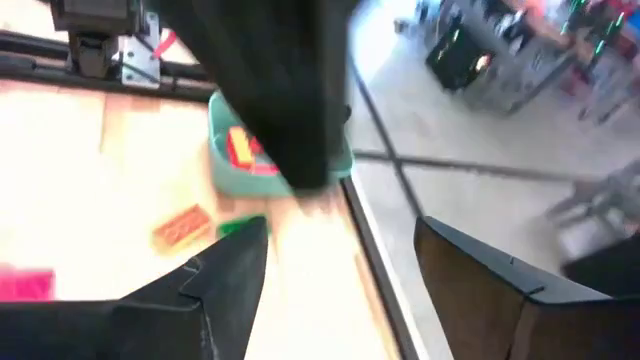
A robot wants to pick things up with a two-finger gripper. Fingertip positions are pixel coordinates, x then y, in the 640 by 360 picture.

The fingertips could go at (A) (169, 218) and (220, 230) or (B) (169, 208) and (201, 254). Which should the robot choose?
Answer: B

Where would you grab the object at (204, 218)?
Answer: [[167, 216], [198, 248]]

